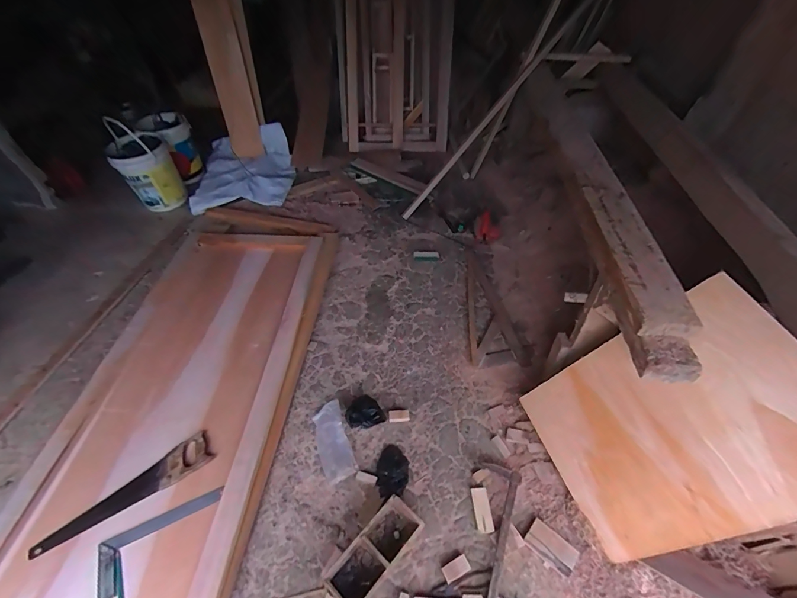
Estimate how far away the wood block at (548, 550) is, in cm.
112.6
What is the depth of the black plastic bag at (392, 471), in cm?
127.8
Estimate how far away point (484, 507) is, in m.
1.194
